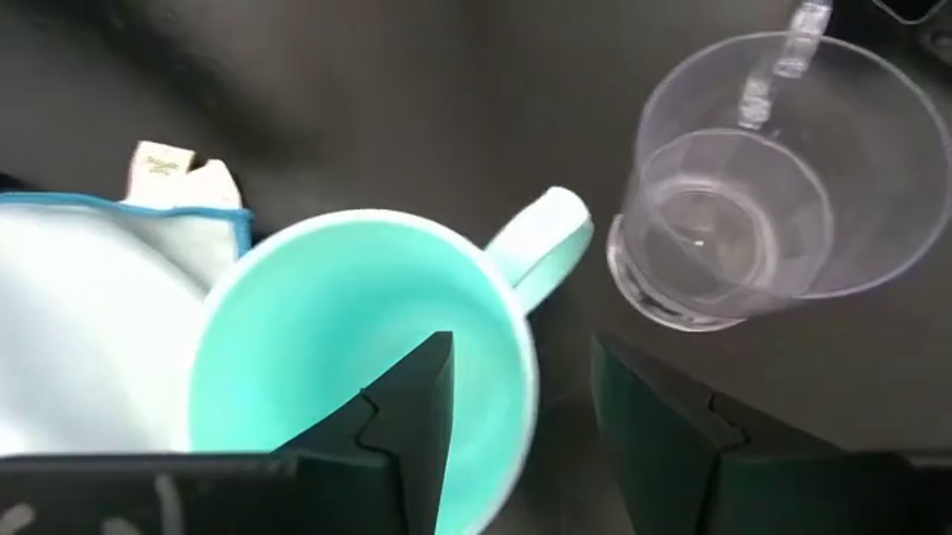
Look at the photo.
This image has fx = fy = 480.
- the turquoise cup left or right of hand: left
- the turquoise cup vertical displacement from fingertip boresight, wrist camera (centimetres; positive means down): -0.4
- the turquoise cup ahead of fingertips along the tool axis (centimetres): 3.6
